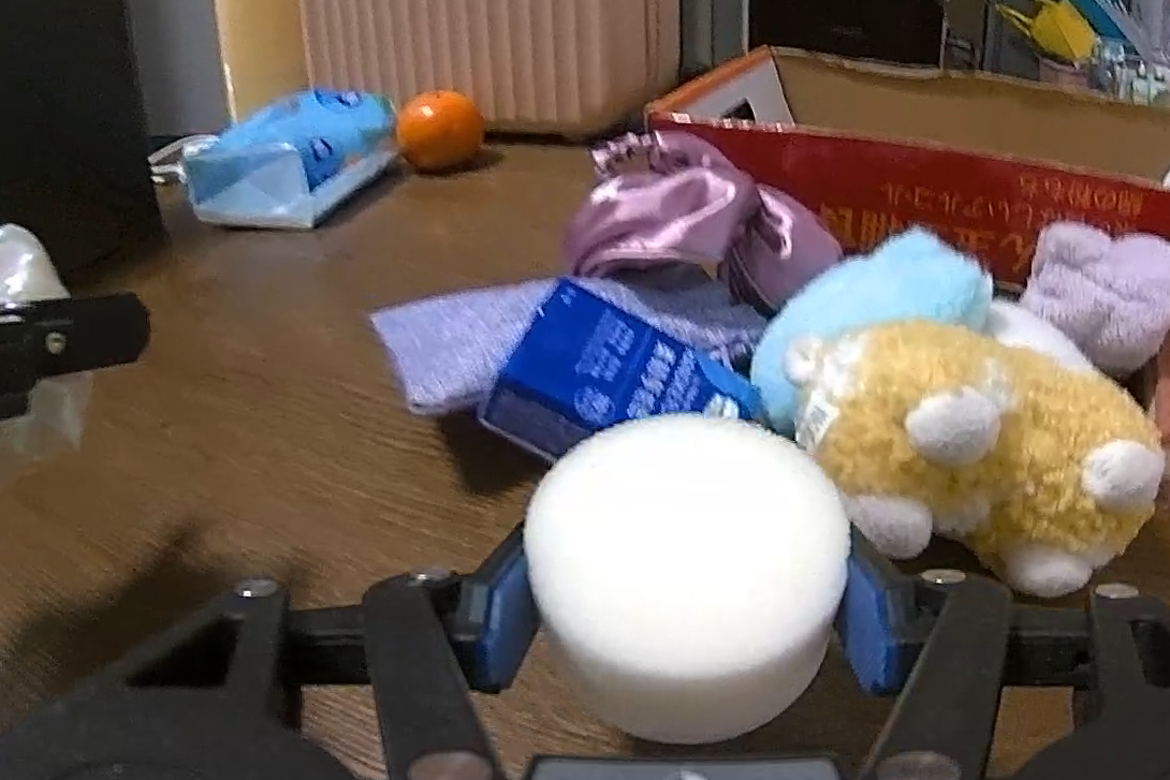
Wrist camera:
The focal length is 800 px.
Does the yellow plush toy at (1017, 451) measure wider than 0.029 m across? Answer yes or no.
=> Yes
Find the distance between the red cardboard box at (981, 160) and the camera. Report lengths in m. Just the number.
=> 0.331
Which one's nearer, the yellow plush toy at (1017, 451) or the pale blue plush toy at (915, 277)?
=> yellow plush toy
